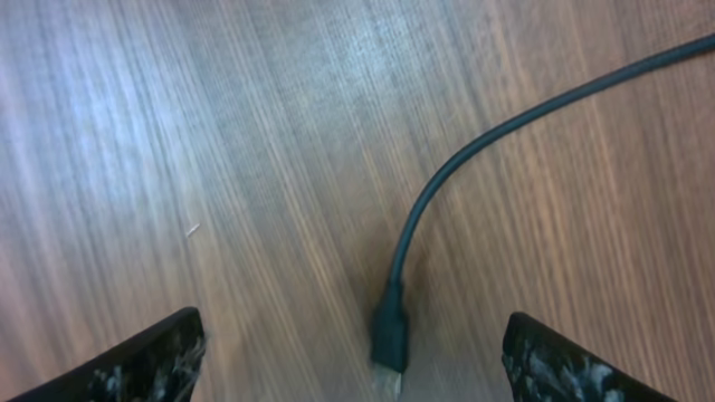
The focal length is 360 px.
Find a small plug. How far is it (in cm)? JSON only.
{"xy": [388, 331], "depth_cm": 14.9}
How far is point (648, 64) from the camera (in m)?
0.14
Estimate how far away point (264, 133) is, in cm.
14.8
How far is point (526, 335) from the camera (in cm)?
8.6
